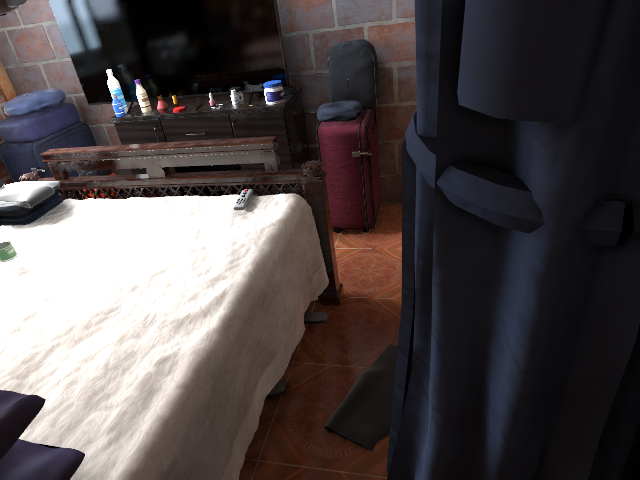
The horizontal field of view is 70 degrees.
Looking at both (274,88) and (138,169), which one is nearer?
(274,88)

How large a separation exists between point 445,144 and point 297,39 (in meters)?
2.583

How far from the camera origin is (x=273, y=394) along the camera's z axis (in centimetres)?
170.6

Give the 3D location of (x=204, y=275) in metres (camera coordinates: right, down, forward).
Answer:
(-0.350, 0.108, 1.377)

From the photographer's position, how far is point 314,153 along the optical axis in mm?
2906

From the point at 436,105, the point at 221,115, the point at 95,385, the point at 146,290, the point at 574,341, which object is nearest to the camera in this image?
the point at 574,341

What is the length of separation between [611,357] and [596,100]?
0.125 metres

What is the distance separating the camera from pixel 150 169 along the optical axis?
6.519 ft

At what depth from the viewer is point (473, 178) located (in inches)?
8.65

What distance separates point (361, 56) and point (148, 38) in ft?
3.876

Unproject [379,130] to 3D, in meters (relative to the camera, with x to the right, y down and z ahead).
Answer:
(0.359, -0.660, 2.737)

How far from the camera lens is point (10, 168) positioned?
281.0cm

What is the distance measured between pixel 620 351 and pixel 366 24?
255.4 cm

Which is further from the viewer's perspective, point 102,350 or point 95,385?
point 102,350

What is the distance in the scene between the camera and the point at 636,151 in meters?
0.171

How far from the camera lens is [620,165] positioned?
17.6 cm

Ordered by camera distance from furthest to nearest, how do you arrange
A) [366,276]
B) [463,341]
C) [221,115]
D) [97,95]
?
1. [97,95]
2. [221,115]
3. [366,276]
4. [463,341]

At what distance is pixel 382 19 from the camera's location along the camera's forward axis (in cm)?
242.0

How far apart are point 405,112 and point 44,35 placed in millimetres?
2333

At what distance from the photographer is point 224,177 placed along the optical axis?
1911 millimetres

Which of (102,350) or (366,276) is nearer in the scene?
(102,350)

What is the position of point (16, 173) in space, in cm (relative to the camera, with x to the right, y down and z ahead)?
(-188.6, -41.3, 282.1)

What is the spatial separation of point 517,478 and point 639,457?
0.125 m
